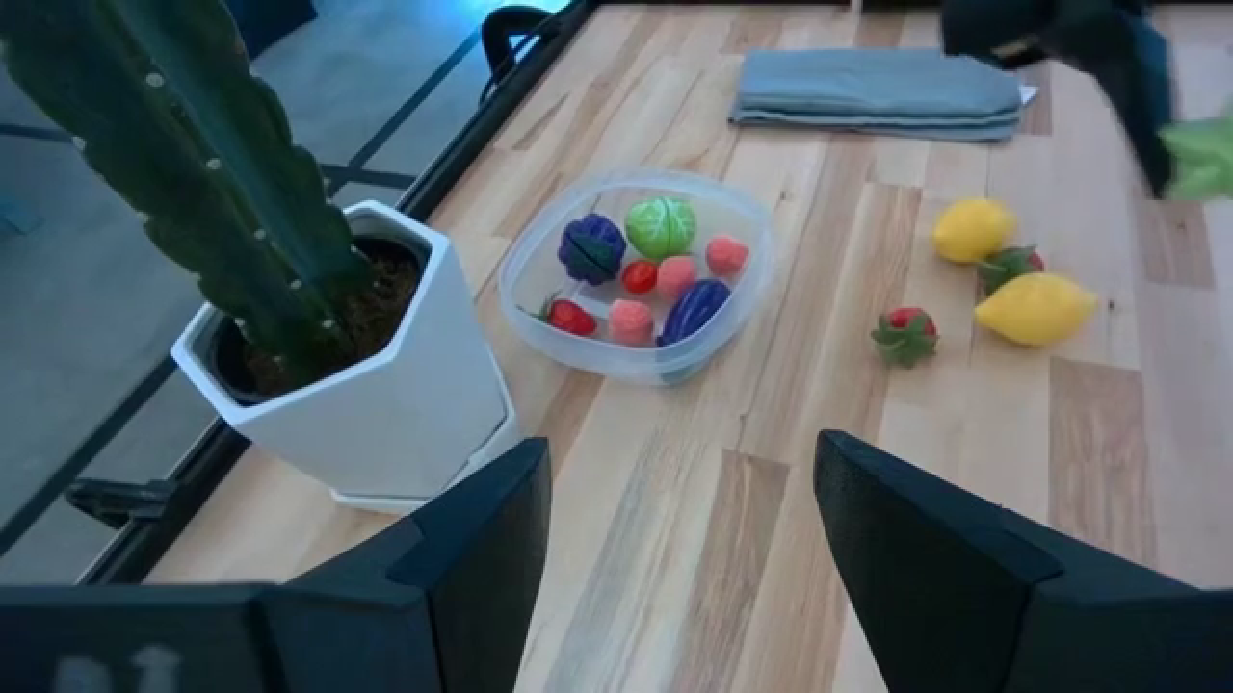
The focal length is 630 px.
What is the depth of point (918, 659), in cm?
7.6
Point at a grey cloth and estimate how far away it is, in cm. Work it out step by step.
Position in the image: (910, 93)
Edge pixels: (741, 79), (1020, 100)
Size in pixels = sqrt((1020 - 741)^2 + (100 - 79)^2) = 280 px
Real size ≈ 23.2 cm
Distance from the camera = focal length * real size / size in pixels = 630 * 23.2 / 280 = 52.2 cm
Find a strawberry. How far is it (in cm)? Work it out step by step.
Position in the image: (906, 335)
Edge pixels: (878, 349), (933, 322)
Size in pixels = sqrt((933 - 878)^2 + (349 - 322)^2) = 61 px
Real size ≈ 3.5 cm
Distance from the camera = focal length * real size / size in pixels = 630 * 3.5 / 61 = 36.1 cm
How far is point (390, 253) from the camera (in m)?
0.346
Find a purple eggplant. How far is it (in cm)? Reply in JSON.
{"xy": [704, 297], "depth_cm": 40.4}
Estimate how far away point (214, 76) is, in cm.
21.9
